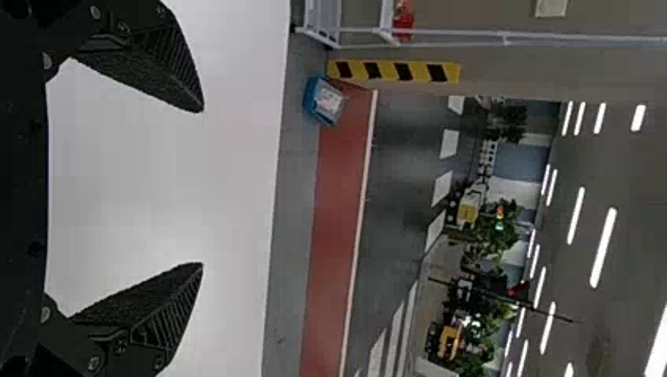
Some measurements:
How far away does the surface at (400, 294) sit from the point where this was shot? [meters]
The depth is 5.303 meters.
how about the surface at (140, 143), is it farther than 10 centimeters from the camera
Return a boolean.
true
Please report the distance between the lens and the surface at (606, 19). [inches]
About 58.1 inches.
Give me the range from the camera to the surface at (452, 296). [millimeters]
Looks like 9191 millimeters.
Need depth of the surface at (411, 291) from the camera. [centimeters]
It's roughly 602.9 centimeters from the lens.
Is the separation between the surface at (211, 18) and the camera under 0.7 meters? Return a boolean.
true
